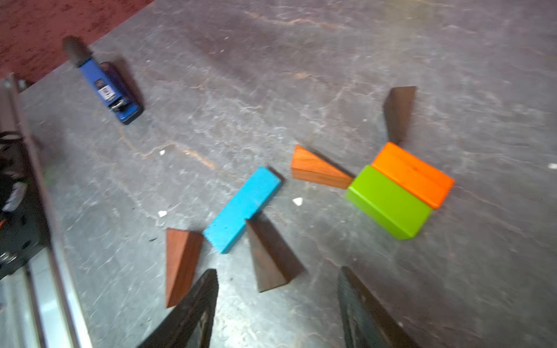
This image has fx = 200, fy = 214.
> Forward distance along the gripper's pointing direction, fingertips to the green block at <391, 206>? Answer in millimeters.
74 millimeters.
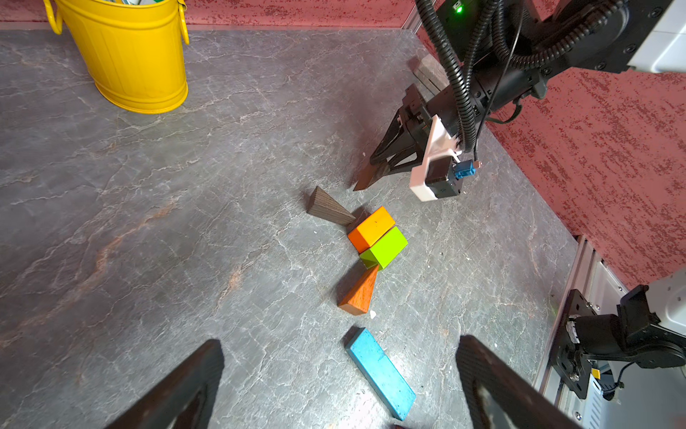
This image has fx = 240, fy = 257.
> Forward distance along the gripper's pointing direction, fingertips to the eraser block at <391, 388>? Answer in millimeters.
92 millimeters.
